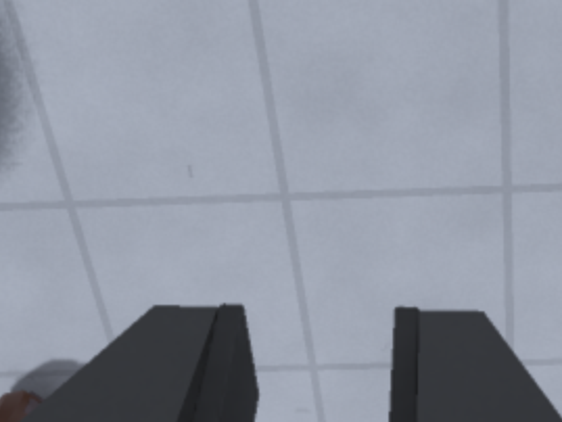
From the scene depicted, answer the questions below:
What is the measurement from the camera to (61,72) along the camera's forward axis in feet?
0.674

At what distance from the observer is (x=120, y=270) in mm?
230

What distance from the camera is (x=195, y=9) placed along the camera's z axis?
19.3 cm

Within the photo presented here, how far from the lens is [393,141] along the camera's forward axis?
0.656 ft

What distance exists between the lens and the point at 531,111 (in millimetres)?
191

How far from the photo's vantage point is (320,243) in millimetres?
217
